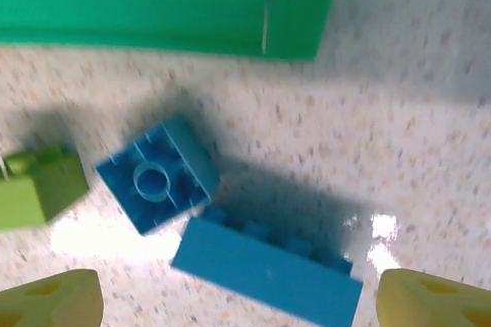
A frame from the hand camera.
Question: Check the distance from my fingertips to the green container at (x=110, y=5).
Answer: About 0.081 m.

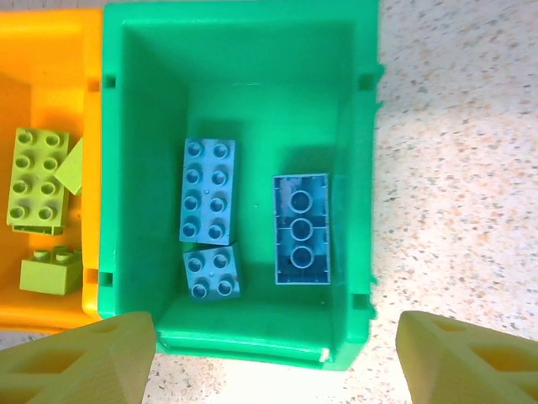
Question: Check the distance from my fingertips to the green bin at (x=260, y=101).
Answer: About 0.157 m.

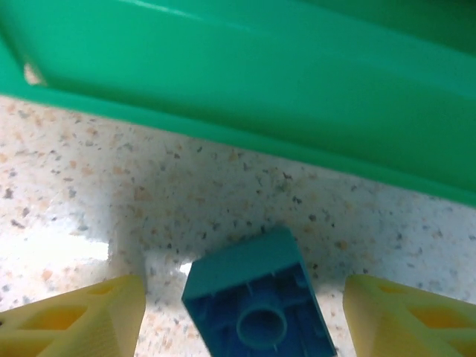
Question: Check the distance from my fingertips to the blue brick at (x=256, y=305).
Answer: About 0.020 m.

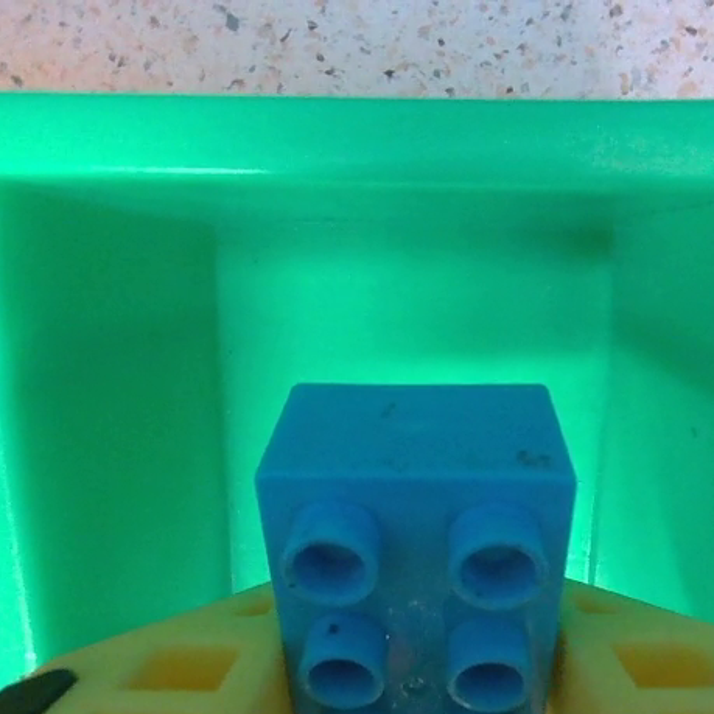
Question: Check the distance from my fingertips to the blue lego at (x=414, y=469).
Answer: About 0.042 m.

